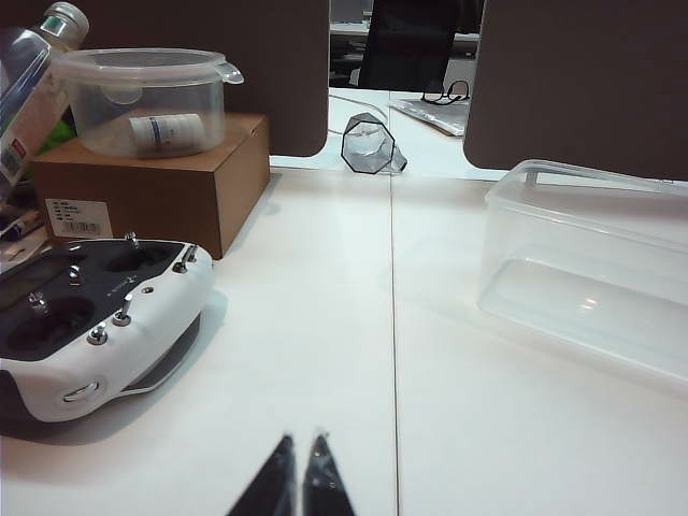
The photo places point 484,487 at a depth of 28 centimetres.
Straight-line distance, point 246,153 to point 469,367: 35 centimetres.
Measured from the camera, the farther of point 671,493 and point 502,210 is point 502,210.
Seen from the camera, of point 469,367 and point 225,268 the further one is point 225,268.
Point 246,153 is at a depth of 56 centimetres.
